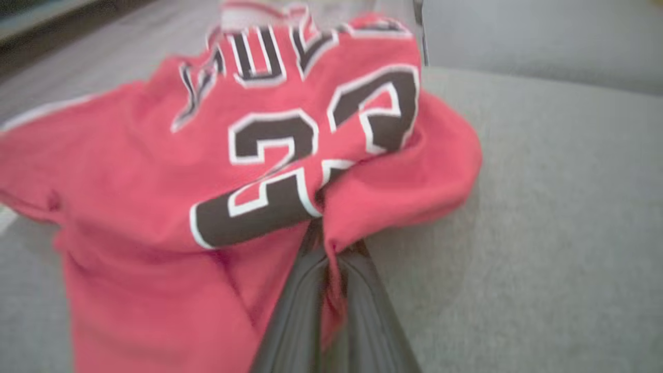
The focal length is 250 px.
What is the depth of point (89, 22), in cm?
136.2
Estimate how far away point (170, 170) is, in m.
0.113
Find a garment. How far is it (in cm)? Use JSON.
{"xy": [279, 131], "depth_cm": 11.7}
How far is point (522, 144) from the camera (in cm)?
17.3
